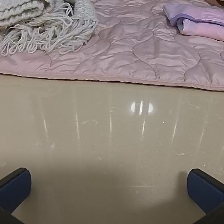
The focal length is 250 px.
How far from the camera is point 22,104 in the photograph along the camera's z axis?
223mm

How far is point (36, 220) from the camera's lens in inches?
5.09

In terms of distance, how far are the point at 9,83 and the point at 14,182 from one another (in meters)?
0.168

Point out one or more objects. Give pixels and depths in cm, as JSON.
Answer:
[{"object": "beige counter", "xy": [110, 138], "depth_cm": 18.8}]

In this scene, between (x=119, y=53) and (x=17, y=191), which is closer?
(x=17, y=191)

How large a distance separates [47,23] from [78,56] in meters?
0.077

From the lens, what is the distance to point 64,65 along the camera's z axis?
26.7cm

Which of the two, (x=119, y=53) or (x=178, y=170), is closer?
(x=178, y=170)

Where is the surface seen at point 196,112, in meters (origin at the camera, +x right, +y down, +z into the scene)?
(0.078, 0.001, 0.217)

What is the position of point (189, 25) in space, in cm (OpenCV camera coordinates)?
(12.1, -13.4, 35.2)

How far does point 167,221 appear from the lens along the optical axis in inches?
5.16

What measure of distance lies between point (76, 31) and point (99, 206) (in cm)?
22.8

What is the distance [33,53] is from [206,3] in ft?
1.690

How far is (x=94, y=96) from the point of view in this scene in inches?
9.23

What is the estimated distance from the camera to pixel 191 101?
0.757 ft

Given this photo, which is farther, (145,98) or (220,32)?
(220,32)

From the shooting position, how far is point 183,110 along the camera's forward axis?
21.9 centimetres

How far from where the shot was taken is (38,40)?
297 mm
